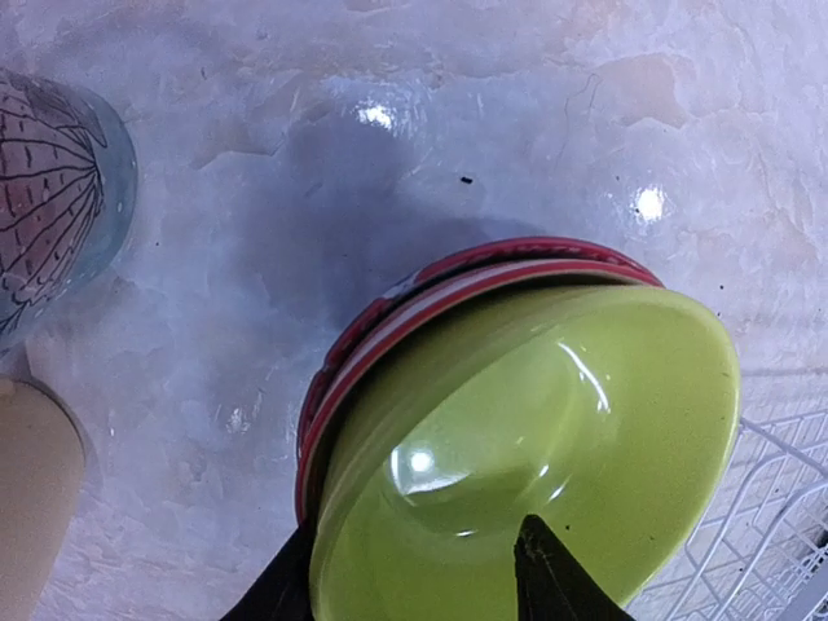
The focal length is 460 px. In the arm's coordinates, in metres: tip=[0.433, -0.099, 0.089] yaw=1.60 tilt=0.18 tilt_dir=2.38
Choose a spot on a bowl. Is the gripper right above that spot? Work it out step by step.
Bowl: pixel (578, 406)
Where the gripper would land: (390, 382)
Offset right in the image ≈ 0.060 m
Offset up in the image ≈ 0.001 m
Image right, in the arm's axes = (cos(yaw), sin(yaw)) = (cos(1.60), sin(1.60)) = (-0.029, 1.000)
Image up, in the arm's axes = (-sin(yaw), cos(yaw)) = (-1.000, -0.029)
Move = offset right * image right + offset up * image up = 0.060 * (-0.029, 1.000) + 0.001 * (-1.000, -0.029) = (-0.003, 0.060) m
Goal = tip + move = (0.433, -0.099) + (-0.003, 0.060) = (0.430, -0.039) m
Length of the move = sqrt((-0.003)^2 + 0.060^2) = 0.060 m
Lined up (within 0.02 m)? 0.060 >= 0.02, so no
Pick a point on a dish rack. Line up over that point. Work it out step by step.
Dish rack: pixel (752, 563)
Where the gripper would land: (390, 382)
Offset right in the image ≈ 0.286 m
Offset up in the image ≈ -0.211 m
Image right, in the arm's axes = (cos(yaw), sin(yaw)) = (cos(1.60), sin(1.60)) = (-0.029, 1.000)
Image up, in the arm's axes = (-sin(yaw), cos(yaw)) = (-1.000, -0.029)
Move = offset right * image right + offset up * image up = 0.286 * (-0.029, 1.000) + (-0.211) * (-1.000, -0.029) = (0.203, 0.292) m
Goal = tip + move = (0.433, -0.099) + (0.203, 0.292) = (0.636, 0.193) m
Length of the move = sqrt(0.203^2 + 0.292^2) = 0.356 m
Lined up before the move (within 0.02 m)? 0.356 >= 0.02, so no
